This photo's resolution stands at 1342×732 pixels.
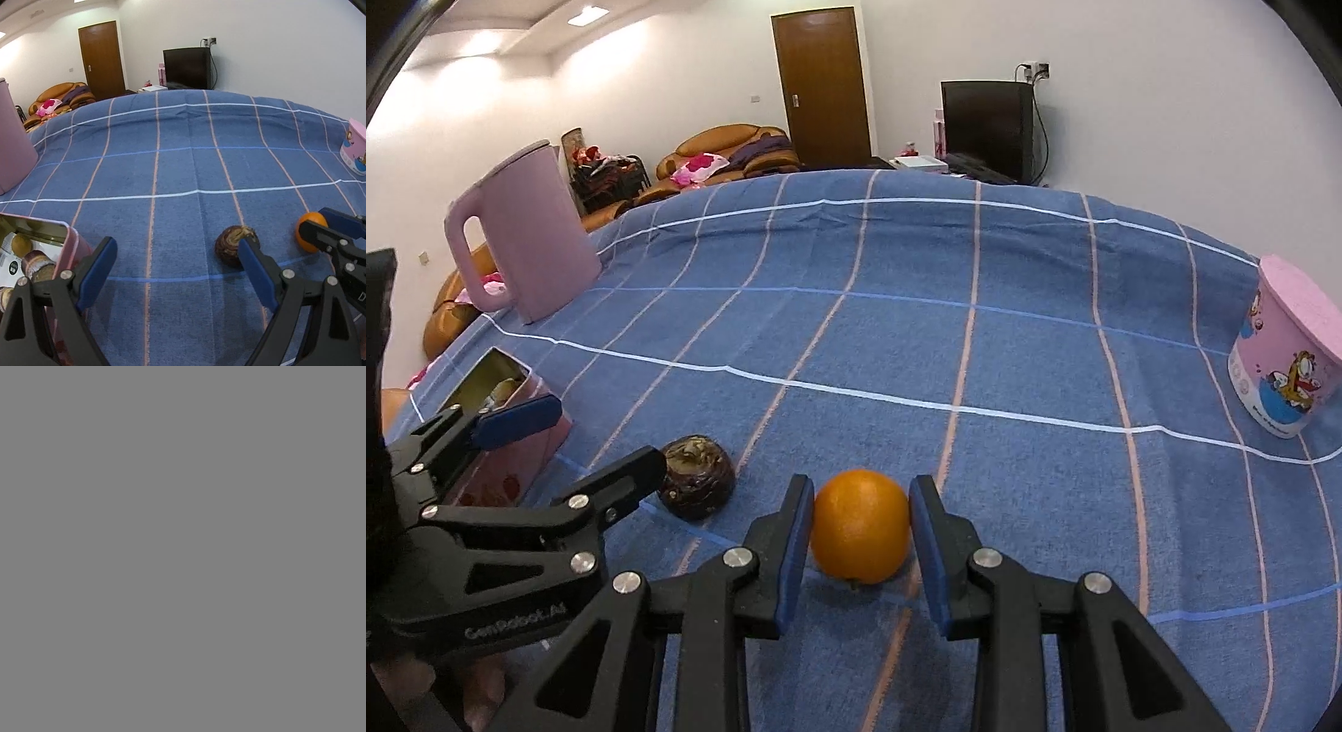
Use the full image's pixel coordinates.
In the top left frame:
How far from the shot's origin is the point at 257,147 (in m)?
0.258

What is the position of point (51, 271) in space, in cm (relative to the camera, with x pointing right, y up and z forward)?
(-10.6, -7.1, 9.5)

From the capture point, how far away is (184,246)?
0.142 meters

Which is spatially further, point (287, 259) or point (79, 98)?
point (79, 98)

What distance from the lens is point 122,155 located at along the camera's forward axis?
0.250 m

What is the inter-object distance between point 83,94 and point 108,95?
1.142 meters

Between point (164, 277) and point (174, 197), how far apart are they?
8.7cm

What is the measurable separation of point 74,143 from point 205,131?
0.815 feet

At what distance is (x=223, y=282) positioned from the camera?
11.6cm

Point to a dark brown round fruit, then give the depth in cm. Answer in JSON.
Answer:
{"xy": [234, 245], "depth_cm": 12.0}

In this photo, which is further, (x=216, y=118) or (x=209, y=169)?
(x=216, y=118)

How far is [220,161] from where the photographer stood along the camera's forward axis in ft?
0.751

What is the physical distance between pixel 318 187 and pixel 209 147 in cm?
17.6

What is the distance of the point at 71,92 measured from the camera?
96.47 inches

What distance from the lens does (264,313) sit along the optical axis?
9.3 centimetres

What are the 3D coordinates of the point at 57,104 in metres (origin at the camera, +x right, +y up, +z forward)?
(-2.253, 1.481, 2.273)

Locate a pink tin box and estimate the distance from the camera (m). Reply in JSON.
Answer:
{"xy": [69, 254], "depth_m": 0.093}

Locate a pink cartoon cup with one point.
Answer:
[360, 149]

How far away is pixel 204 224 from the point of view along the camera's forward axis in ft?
0.520

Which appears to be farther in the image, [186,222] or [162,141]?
[162,141]
